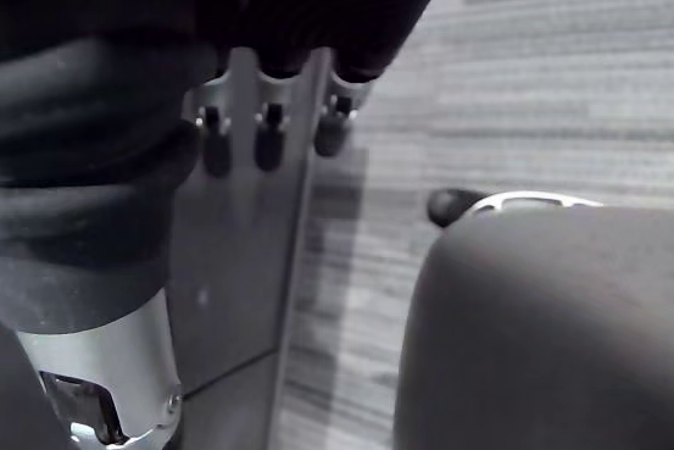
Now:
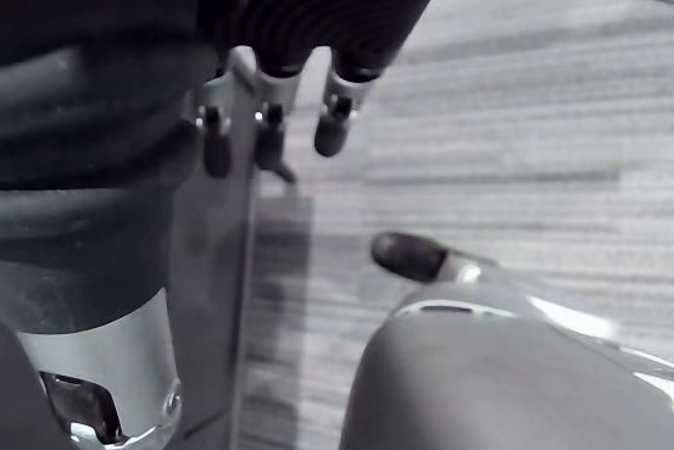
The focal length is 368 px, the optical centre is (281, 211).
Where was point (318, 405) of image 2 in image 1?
[359, 358]
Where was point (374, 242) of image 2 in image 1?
[432, 198]
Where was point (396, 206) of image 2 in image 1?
[460, 161]
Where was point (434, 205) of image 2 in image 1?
[503, 161]
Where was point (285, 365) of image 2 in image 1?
[327, 317]
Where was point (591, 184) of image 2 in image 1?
out of view
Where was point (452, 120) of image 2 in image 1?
[535, 65]
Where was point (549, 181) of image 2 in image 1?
[641, 138]
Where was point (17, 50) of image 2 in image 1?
on the gripper
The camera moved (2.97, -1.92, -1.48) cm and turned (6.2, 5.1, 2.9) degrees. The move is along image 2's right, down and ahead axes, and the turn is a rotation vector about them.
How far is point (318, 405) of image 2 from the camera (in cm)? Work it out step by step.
Match in image 1: (359, 358)
Lens distortion: small
Corrected for the turn = (359, 358) rotated by (-6.2, -5.1, -2.9) degrees = (337, 400)
Disparity in x = 337 - 318 = 19 px
Pixels from centre = 337 - 281 = 56 px
Depth = (focal length * move right - pixels from centre * move ahead) / disparity = (368 * 2.97 - 56 * (-1.48)) / 19 = (1092.96 - (-82.88)) / 19 = 1175.84 / 19 = 61.9 cm
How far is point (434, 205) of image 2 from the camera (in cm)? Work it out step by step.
Match in image 1: (503, 161)
Lens distortion: small
Corrected for the turn = (503, 161) rotated by (-6.2, -5.1, -2.9) degrees = (457, 193)
Disparity in x = 457 - 434 = 23 px
Pixels from centre = 457 - 281 = 176 px
Depth = (focal length * move right - pixels from centre * move ahead) / disparity = (368 * 2.97 - 176 * (-1.48)) / 23 = (1092.96 - (-260.48)) / 23 = 1353.44 / 23 = 58.8 cm
